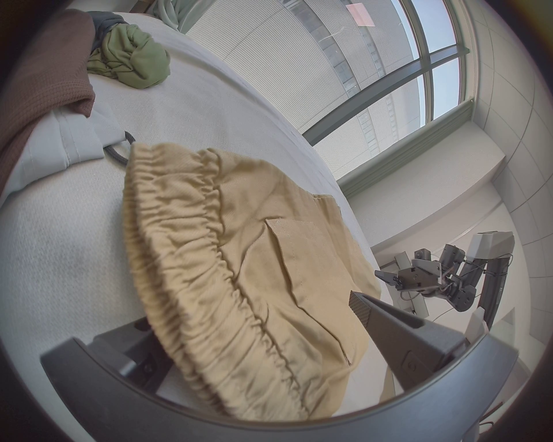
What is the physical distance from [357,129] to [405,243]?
6.307ft

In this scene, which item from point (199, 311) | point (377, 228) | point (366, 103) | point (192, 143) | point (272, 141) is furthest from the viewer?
point (377, 228)

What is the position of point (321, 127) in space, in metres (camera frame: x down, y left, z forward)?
(-0.886, -0.428, 1.229)

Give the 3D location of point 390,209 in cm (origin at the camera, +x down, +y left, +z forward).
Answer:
(-14.6, -150.3, 164.7)

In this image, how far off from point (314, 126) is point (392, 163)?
116.0cm

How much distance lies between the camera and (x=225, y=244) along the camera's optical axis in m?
0.098

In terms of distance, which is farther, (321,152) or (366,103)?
(321,152)

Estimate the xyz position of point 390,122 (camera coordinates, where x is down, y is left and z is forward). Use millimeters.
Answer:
(-1100, -1276, 1208)

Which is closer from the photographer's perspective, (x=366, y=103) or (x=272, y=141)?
(x=272, y=141)

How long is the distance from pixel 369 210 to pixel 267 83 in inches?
73.68

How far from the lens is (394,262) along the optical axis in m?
1.893

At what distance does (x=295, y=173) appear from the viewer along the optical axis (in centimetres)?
30.8

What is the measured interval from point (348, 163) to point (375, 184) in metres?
0.580

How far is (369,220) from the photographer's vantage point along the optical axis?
180.6 centimetres

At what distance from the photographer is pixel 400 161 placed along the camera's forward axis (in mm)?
1518

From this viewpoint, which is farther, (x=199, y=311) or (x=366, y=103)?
(x=366, y=103)

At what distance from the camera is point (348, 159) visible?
5.224 ft

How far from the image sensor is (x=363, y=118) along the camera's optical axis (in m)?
1.159

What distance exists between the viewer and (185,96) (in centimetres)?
13.8

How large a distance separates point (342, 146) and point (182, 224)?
1.746m

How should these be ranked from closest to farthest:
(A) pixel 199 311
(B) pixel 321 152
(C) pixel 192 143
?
(A) pixel 199 311 < (C) pixel 192 143 < (B) pixel 321 152

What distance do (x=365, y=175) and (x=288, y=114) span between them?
3.920 feet

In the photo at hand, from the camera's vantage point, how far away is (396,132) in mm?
1328
